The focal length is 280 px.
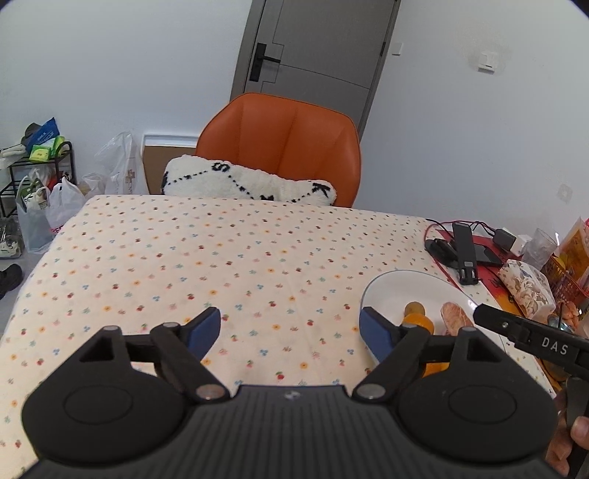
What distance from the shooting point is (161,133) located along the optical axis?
1397 millimetres

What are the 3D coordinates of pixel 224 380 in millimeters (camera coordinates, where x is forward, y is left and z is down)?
(208, 57, 113)

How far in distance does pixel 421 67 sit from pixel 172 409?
64.06 inches

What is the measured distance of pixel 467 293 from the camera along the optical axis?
0.394m

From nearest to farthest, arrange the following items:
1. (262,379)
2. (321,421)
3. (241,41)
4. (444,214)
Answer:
(321,421), (262,379), (444,214), (241,41)

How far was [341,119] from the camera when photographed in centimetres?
72.4

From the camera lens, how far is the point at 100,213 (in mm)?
348

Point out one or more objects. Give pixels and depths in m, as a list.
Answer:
- spotted tablecloth (221, 258): 0.336 m

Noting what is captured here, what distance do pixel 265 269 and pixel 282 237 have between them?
0.081 metres

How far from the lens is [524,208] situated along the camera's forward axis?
0.699m

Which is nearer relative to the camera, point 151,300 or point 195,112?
point 151,300

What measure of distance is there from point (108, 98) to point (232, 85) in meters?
0.751

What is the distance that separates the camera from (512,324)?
0.148 meters

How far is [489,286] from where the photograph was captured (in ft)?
1.431

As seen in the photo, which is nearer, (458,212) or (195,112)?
(458,212)

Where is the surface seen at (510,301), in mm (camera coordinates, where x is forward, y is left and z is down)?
(408, -435, 110)

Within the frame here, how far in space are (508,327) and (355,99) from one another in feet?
5.721

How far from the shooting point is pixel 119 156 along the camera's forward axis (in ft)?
3.884
